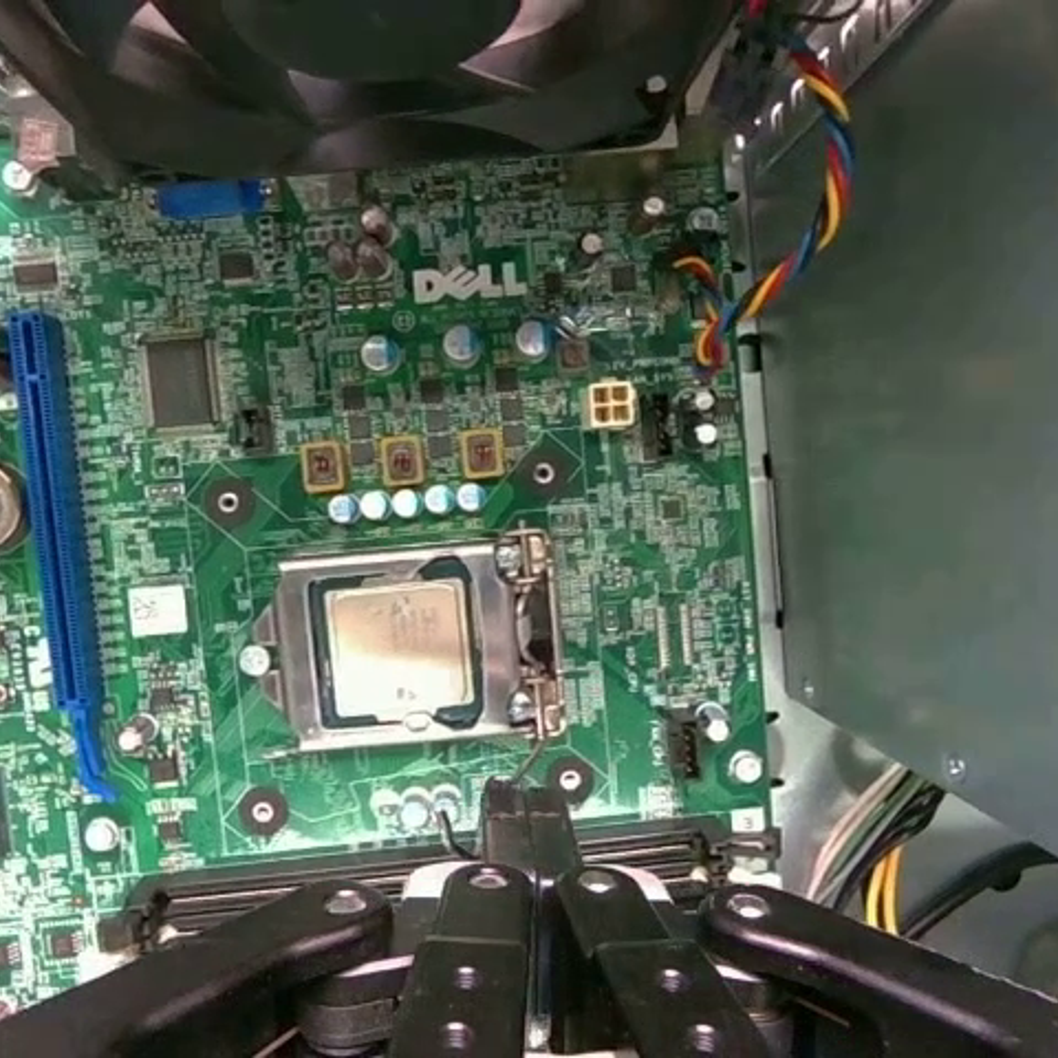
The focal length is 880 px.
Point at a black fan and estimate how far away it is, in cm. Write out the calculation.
Position in the image: (184, 87)
Edge pixels: (38, 88), (684, 88)
Span in pixels = 684 - 38 = 646 px
Physical span: about 9.5 cm
Distance = focal length * physical span / span in pixels = 880 * 9.5 / 646 = 12.9 cm
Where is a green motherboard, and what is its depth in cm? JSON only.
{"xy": [375, 391], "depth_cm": 20.8}
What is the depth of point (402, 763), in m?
0.213
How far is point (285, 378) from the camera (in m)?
0.207
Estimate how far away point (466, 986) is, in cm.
8.6
